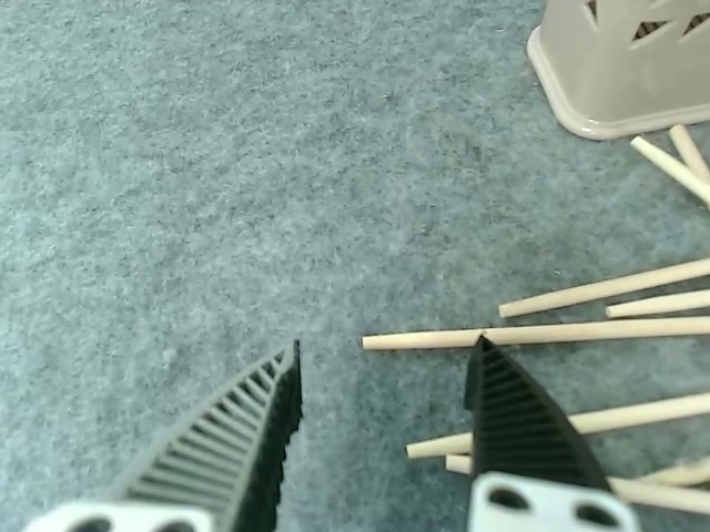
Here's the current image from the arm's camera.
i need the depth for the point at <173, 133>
19.0 centimeters
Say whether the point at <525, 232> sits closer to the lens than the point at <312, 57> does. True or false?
True
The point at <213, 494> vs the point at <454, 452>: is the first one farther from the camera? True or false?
False
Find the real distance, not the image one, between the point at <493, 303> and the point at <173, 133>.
13.0 centimeters
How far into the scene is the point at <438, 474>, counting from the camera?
14.3 centimeters
